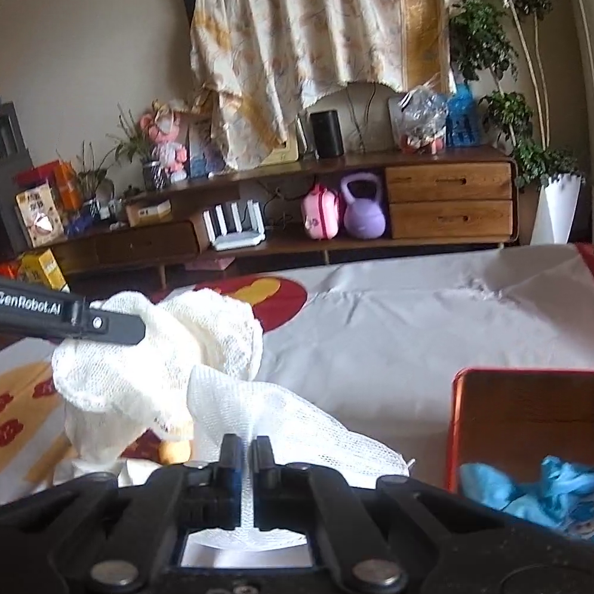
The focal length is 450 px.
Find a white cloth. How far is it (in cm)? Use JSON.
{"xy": [122, 393], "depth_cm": 23.0}
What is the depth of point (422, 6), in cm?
129.4
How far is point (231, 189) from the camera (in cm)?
190.4
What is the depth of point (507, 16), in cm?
111.2
